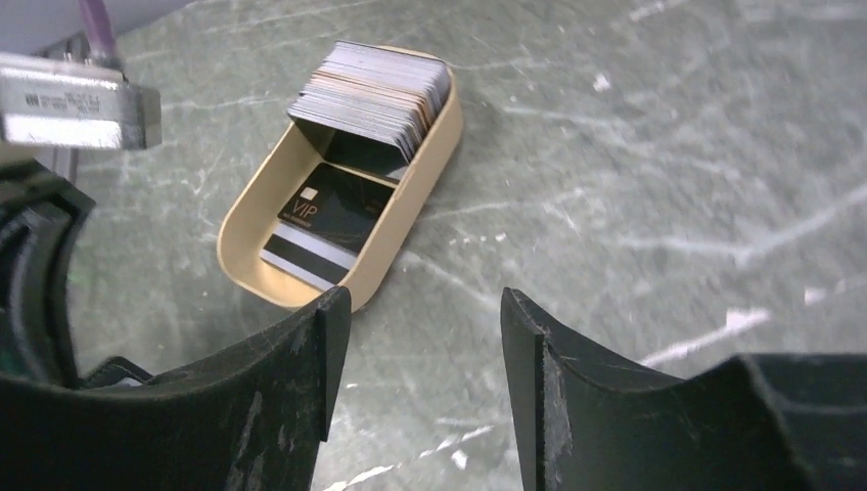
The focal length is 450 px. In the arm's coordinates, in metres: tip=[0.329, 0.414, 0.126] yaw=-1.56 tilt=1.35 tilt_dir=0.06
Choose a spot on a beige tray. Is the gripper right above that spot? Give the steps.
Beige tray: pixel (287, 166)
Going straight down, the gripper lands at: (474, 367)
Gap right in the picture ≈ -0.122 m
Gap up in the picture ≈ 0.135 m
Picture right, in the arm's axes = (cos(yaw), sin(yaw)) = (cos(-1.56), sin(-1.56)) = (0.011, -1.000)
Picture up, in the arm's axes = (-sin(yaw), cos(yaw)) = (1.000, 0.011)
Move = gap right · picture right + gap up · picture up = -0.122 · (0.011, -1.000) + 0.135 · (1.000, 0.011) = (0.134, 0.123) m
Target = tip + move = (0.329, 0.414) + (0.134, 0.123) = (0.463, 0.537) m
Length of the move = √(0.134² + 0.123²) = 0.182 m
Lined up (within 0.02 m)? 0.182 ≥ 0.02, so no
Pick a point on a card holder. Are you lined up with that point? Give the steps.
Card holder: pixel (311, 145)
Going straight down, the gripper lands at: (474, 367)
Gap right in the picture ≈ -0.109 m
Gap up in the picture ≈ 0.156 m
Picture right, in the arm's axes = (cos(yaw), sin(yaw)) = (cos(-1.56), sin(-1.56)) = (0.011, -1.000)
Picture up, in the arm's axes = (-sin(yaw), cos(yaw)) = (1.000, 0.011)
Move = gap right · picture right + gap up · picture up = -0.109 · (0.011, -1.000) + 0.156 · (1.000, 0.011) = (0.155, 0.111) m
Target = tip + move = (0.329, 0.414) + (0.155, 0.111) = (0.484, 0.525) m
Length of the move = √(0.155² + 0.111²) = 0.191 m
Lined up (within 0.02 m)? 0.191 ≥ 0.02, so no
